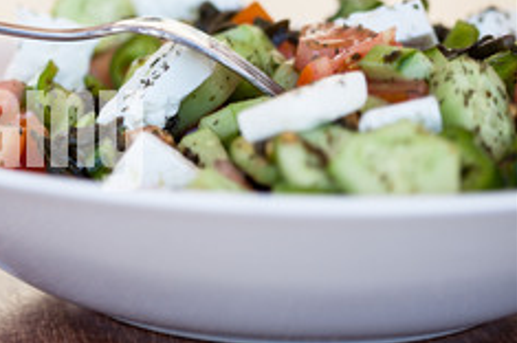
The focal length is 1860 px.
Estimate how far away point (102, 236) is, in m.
0.44
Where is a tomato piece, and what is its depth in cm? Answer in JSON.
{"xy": [335, 49], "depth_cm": 55.8}
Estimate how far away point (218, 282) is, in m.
0.44
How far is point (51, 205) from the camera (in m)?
0.44
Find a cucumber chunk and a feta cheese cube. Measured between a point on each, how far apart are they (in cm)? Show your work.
Cucumber chunk: pixel (397, 161), depth ≈ 43.1 cm
Feta cheese cube: pixel (304, 106), depth ≈ 45.9 cm
Difference across the image ≈ 2.2 cm
Depth difference = 45.9 − 43.1 = 2.8 cm
Straight-line distance = √(difference across the image² + depth difference²) = √(2.2² + 2.8²) = 3.6 cm
